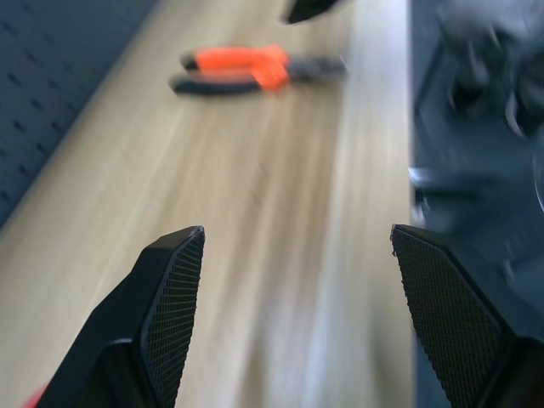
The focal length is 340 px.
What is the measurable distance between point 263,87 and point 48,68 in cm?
17.1

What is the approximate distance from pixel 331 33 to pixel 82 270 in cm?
30.0

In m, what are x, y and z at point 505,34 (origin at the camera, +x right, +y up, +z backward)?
(0.552, 0.405, -0.781)

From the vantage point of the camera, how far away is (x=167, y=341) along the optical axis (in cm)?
6.9

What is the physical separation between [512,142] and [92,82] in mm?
1073

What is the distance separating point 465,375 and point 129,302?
0.069m

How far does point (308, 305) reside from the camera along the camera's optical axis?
0.625ft

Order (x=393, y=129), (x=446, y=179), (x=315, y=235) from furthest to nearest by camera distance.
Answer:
(x=446, y=179), (x=393, y=129), (x=315, y=235)

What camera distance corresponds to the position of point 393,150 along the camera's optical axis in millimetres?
243

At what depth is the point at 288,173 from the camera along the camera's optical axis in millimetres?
241

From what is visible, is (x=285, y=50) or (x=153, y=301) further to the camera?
(x=285, y=50)

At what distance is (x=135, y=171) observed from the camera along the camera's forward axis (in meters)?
0.258

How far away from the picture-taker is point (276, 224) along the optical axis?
8.68 inches

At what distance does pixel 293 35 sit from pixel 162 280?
0.323 m

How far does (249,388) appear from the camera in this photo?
17.2cm

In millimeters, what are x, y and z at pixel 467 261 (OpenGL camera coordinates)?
(43, -12, -72)

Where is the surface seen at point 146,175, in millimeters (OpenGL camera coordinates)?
(-95, 23, -255)

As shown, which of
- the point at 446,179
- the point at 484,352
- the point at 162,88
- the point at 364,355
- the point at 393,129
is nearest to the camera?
the point at 484,352

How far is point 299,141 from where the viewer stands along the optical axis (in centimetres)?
25.6

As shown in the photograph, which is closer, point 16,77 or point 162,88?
point 16,77

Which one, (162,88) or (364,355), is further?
(162,88)

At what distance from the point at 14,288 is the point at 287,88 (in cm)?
25.0

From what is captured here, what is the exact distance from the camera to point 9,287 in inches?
8.53
